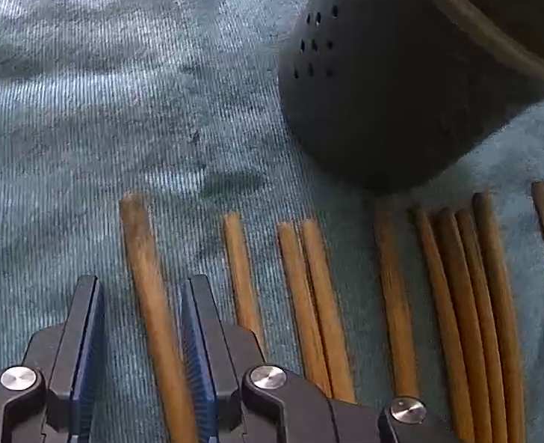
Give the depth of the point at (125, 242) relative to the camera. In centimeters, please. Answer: 13.3cm
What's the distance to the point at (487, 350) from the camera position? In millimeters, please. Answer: 156mm
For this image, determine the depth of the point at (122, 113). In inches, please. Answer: 5.7in
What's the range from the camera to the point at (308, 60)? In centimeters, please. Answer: 13.7cm
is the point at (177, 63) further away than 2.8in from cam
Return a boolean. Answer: true
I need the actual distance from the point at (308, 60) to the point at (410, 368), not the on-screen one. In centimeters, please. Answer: 10.4cm
